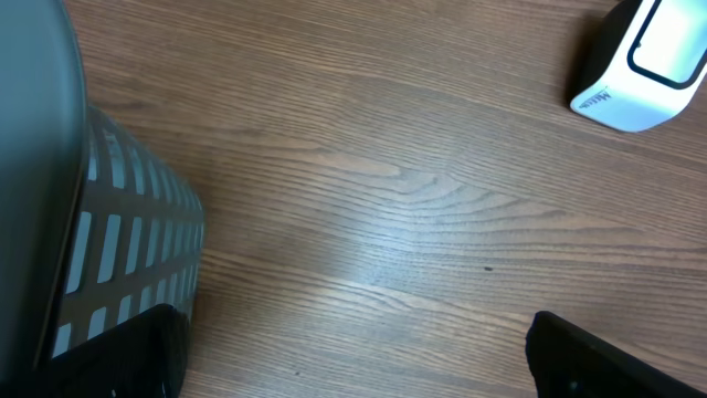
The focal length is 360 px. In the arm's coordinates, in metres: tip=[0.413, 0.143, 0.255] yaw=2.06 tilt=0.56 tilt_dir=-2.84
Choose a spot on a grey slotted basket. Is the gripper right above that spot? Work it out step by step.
Grey slotted basket: pixel (140, 259)
Going straight down, the gripper lands at: (322, 260)
Error right in the picture ≈ -0.097 m
Error up in the picture ≈ 0.012 m
Picture right, in the arm's axes = (cos(yaw), sin(yaw)) = (cos(2.06), sin(2.06)) = (-0.470, 0.883)
Picture up, in the arm's axes = (-sin(yaw), cos(yaw)) = (-0.883, -0.470)
Move = error right * picture right + error up * picture up = -0.097 * (-0.470, 0.883) + 0.012 * (-0.883, -0.470) = (0.035, -0.091) m
New position = tip + move = (0.413, 0.143) + (0.035, -0.091) = (0.448, 0.052) m
Distance to move = sqrt(0.035^2 + (-0.091)^2) = 0.097 m
Lined up (within 0.02 m)? 0.097 >= 0.02, so no
